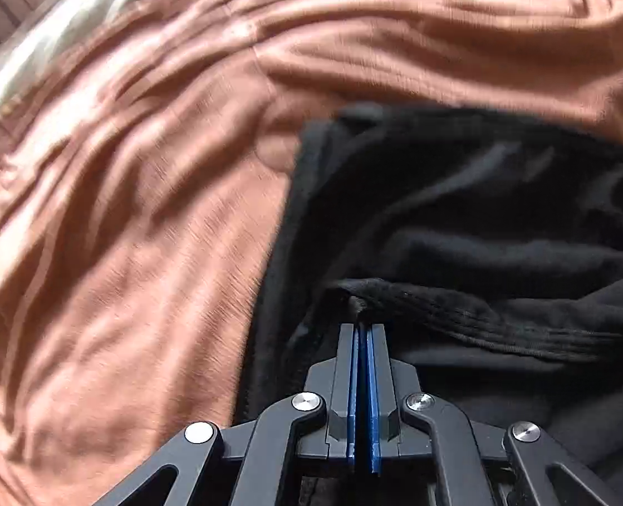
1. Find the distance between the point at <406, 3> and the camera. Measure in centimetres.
Maybe 16.1 cm.
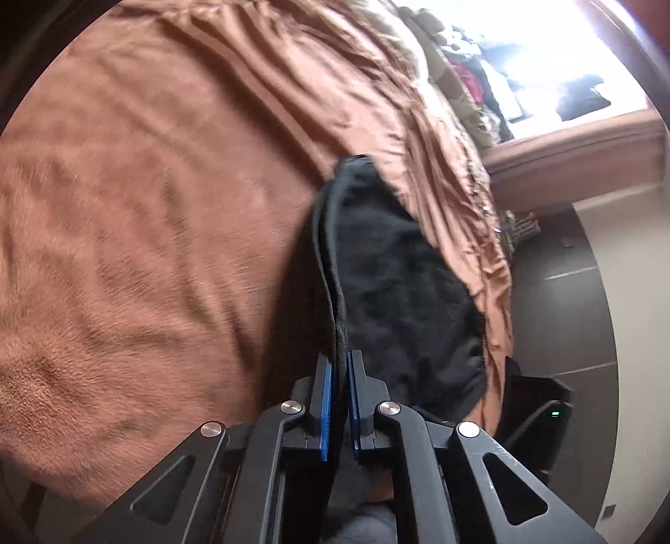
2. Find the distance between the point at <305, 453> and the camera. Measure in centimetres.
Maybe 6.3 cm.
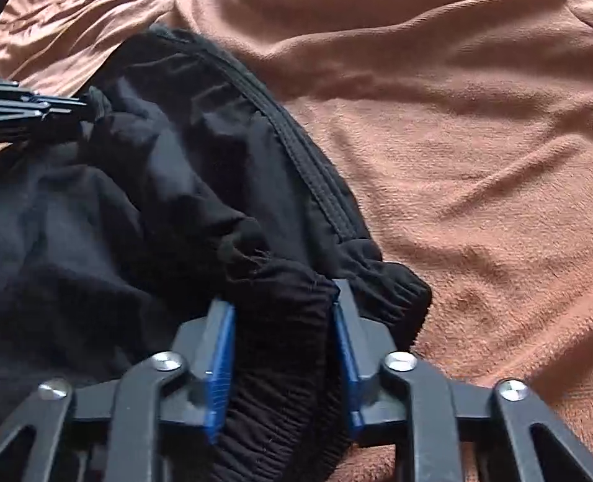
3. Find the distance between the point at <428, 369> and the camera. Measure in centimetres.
Maybe 7.8 cm.
